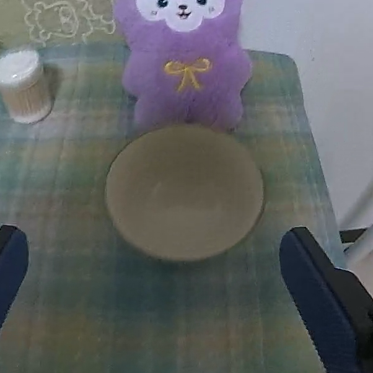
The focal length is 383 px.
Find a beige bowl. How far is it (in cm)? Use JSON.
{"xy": [184, 196], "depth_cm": 33.2}
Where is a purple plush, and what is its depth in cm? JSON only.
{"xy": [187, 41], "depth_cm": 36.5}
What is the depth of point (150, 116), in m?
0.396
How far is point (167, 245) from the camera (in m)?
0.273
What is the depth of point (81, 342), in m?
0.275
